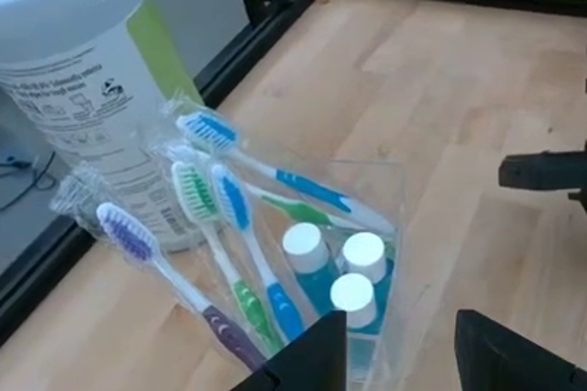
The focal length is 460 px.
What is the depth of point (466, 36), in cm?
51.1
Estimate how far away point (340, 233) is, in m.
0.285
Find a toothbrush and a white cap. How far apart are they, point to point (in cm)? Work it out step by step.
Toothbrush: at (128, 233), depth ≈ 19.5 cm
White cap: at (354, 289), depth ≈ 23.4 cm
Gap in the image plane ≈ 10.0 cm
Depth gap = 23.4 − 19.5 = 3.9 cm
Straight-line distance = √(gap in the image plane² + depth gap²) = √(10.0² + 3.9²) = 10.7 cm
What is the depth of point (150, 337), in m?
0.343
